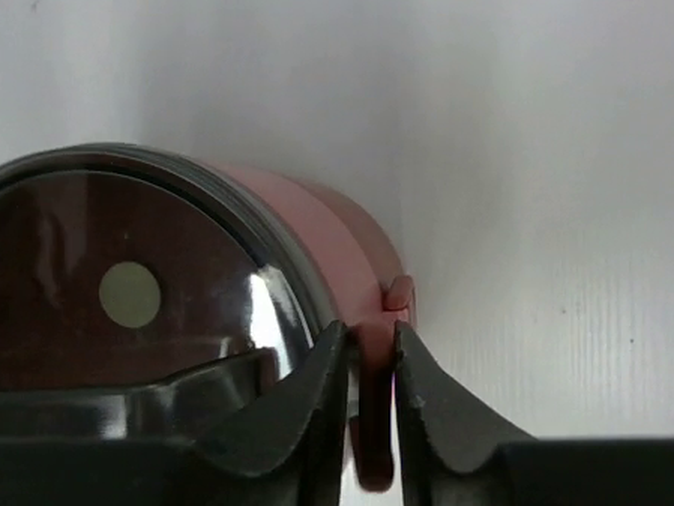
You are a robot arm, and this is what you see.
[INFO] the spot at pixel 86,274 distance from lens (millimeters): 179
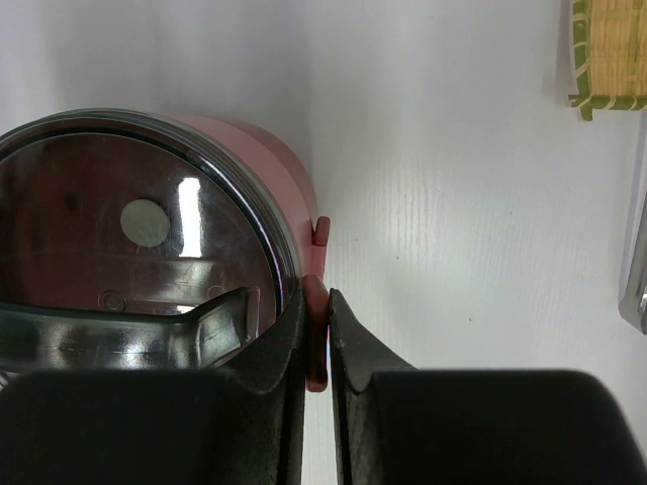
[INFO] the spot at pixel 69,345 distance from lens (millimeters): 162
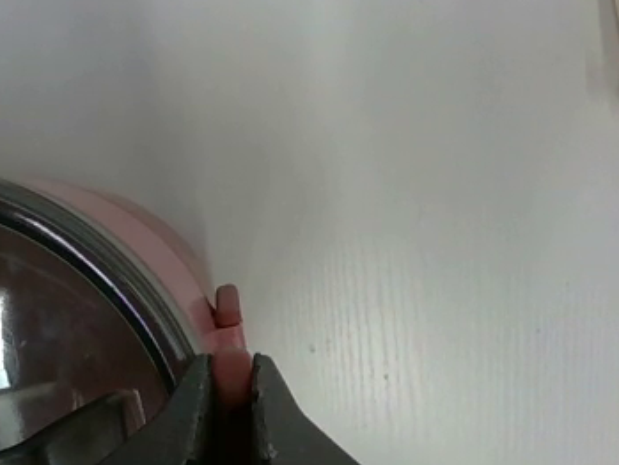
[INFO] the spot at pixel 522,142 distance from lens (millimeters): 338
